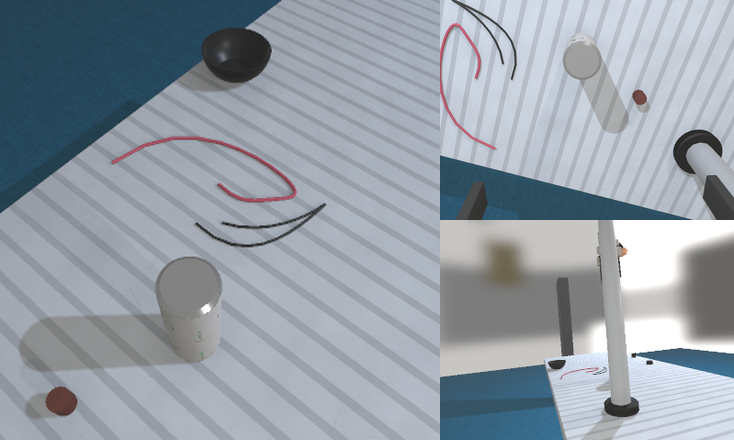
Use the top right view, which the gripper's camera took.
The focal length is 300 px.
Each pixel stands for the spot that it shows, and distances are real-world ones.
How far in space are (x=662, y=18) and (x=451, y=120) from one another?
1.420ft

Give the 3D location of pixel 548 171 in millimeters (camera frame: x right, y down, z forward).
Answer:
(-80, 127, 608)

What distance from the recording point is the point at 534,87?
549mm

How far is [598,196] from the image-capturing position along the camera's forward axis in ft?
4.76

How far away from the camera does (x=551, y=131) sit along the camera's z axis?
57.9 cm

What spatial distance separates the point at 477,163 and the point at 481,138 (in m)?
0.06

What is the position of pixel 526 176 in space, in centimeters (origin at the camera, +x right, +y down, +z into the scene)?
(-12.7, 13.7, 61.0)

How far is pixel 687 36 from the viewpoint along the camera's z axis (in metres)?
0.53

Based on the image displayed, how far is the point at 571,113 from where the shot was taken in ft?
1.86

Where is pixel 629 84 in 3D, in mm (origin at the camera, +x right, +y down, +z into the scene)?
(78, -47, 553)

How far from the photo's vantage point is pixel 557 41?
20.58 inches

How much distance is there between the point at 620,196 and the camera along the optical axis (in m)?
0.63

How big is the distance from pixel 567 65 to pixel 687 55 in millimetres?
249

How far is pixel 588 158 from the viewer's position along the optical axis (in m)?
0.60

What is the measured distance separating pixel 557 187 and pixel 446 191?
540 millimetres

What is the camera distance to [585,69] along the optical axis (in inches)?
15.95
